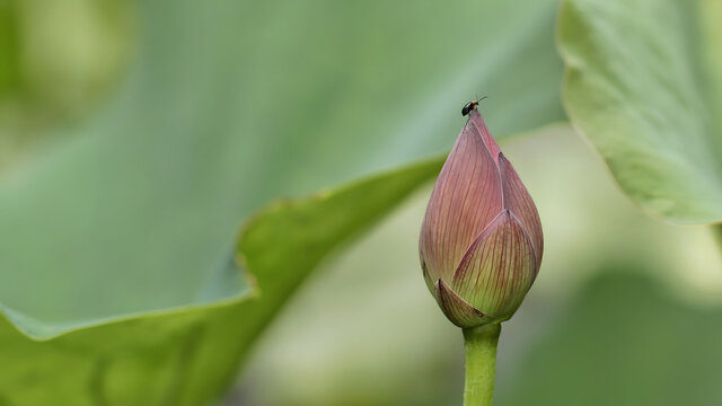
### Camera-to-flower petal @ 460,203 range? In m, please.
0.647 m

